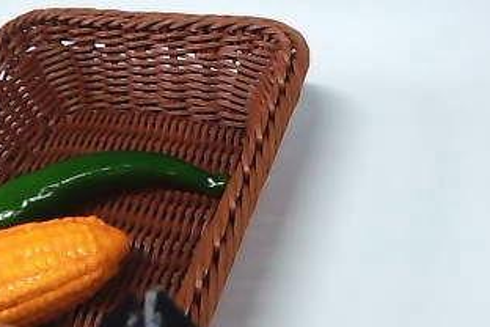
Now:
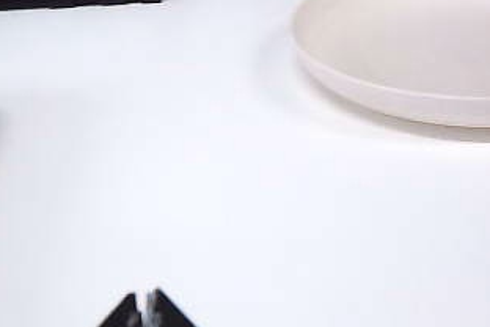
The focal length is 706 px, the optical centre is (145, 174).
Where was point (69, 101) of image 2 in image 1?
[430, 100]
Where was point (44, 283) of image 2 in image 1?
out of view
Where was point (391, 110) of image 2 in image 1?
out of view
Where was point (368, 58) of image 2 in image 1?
out of view
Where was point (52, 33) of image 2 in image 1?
out of view
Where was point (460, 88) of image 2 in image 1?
out of view
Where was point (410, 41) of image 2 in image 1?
out of view
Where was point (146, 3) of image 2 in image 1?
out of view
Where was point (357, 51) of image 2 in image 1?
out of view
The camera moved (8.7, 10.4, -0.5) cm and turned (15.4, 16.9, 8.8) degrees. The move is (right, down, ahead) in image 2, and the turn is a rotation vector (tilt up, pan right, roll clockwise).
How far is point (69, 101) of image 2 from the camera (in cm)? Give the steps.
Match in image 1: (430, 100)
Lens distortion: small
Without the rotation = (430, 100) rotated by (-15.4, -16.9, -8.8) degrees = (209, 266)
Parallax in y = 266 - 101 = 165 px
Pixels from centre = 266 - 174 = 92 px
Depth = (focal length * move down - pixels from centre * move ahead) / parallax = (706 * 10.4 - 92 * (-0.5)) / 165 = (7342.4 - (-46)) / 165 = 7388.4 / 165 = 44.8 cm
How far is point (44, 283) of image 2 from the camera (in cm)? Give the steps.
Match in image 1: out of view, so can't triangulate
Depth by eye: about 30.4 cm
